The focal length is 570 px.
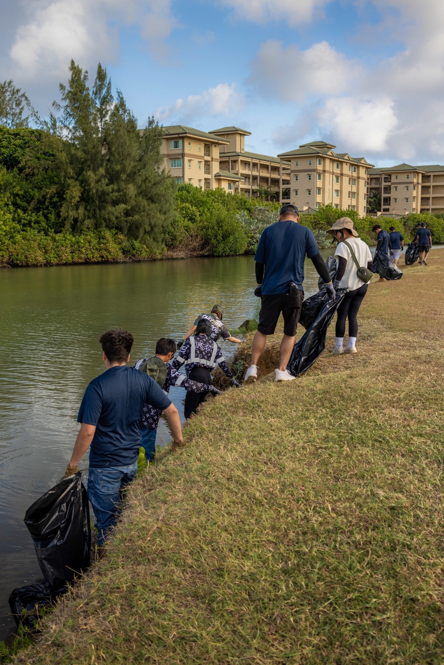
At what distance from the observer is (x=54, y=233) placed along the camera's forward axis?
43056mm

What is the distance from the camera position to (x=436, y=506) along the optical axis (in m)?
3.78

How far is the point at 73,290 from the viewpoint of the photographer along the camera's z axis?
997 inches

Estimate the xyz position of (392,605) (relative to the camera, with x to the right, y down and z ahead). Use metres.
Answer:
(0.86, 1.38, 2.91)

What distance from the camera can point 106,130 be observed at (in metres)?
44.5

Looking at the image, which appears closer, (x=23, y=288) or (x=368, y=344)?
(x=368, y=344)

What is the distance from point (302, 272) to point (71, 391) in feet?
16.3

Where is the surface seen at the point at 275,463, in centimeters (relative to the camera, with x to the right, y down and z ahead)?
(43, 107, 469)

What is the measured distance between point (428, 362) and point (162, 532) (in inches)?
196

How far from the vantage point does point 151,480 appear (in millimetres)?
4752

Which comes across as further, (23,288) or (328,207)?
(328,207)

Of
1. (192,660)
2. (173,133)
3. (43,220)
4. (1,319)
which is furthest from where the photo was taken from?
(173,133)

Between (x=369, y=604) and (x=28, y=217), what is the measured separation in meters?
42.9

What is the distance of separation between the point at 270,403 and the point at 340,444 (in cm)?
140

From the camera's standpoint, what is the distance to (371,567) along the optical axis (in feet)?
10.5

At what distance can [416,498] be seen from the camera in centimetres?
390

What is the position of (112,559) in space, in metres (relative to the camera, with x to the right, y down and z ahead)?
(-0.69, 1.43, 3.58)

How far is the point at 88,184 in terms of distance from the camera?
4342 cm

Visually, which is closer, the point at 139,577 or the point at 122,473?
the point at 139,577

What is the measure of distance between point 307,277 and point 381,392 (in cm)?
2403

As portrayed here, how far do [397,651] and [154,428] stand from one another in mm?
3743

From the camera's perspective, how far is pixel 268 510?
389 cm

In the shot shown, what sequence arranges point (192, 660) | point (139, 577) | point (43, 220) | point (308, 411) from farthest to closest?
point (43, 220) > point (308, 411) > point (139, 577) > point (192, 660)
